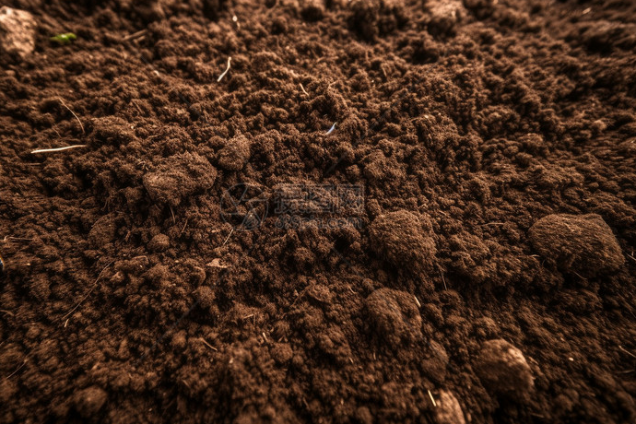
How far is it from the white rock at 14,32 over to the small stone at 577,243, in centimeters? 34.5 cm or so.
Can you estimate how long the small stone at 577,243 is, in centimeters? Best guess, 5.2 cm.
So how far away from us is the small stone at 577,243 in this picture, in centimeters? I'd say 17.4 cm.
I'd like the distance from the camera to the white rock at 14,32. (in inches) Its depth is about 8.1 in.
